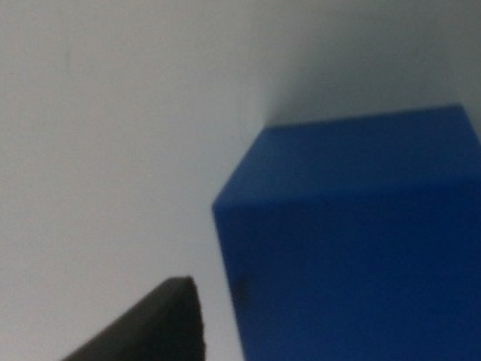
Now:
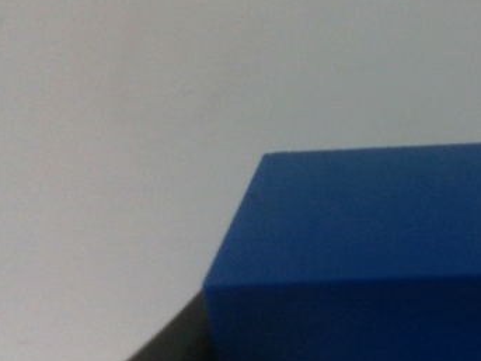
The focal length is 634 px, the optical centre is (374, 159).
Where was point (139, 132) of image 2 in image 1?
hidden
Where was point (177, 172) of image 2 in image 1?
hidden
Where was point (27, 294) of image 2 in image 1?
out of view
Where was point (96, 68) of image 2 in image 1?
[201, 96]
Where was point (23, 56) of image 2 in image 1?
[108, 90]
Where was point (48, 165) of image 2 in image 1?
[151, 223]
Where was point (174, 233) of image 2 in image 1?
hidden
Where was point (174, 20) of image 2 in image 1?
[299, 24]
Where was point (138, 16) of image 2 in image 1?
[251, 23]
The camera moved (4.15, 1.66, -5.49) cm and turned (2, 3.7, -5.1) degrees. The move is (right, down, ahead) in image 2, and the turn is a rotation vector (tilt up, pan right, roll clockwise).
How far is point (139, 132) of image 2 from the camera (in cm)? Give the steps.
Same point in image 1: hidden, so can't triangulate
Depth: about 23.1 cm
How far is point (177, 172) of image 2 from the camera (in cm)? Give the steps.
Same point in image 1: hidden, so can't triangulate
Depth: about 23.4 cm
